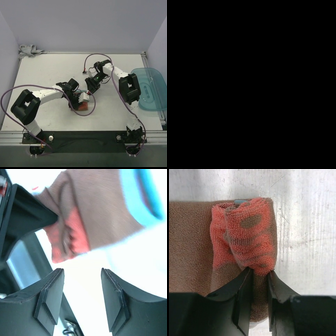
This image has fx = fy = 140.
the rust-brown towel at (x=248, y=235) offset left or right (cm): left 0.9
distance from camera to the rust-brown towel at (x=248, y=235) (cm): 11.5
